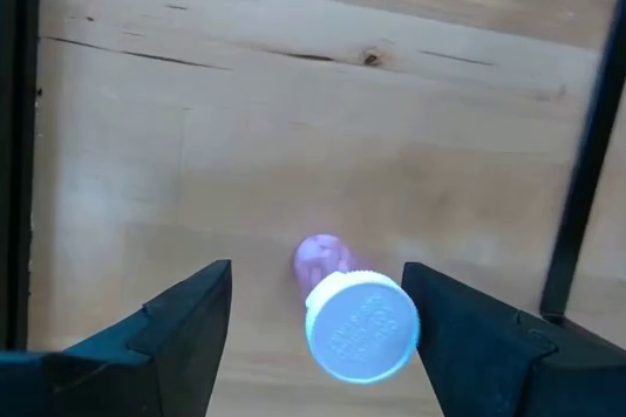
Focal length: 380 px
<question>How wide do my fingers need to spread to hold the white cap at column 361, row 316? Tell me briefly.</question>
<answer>Measured across, the white cap at column 361, row 316 comes to 2.6 cm.</answer>
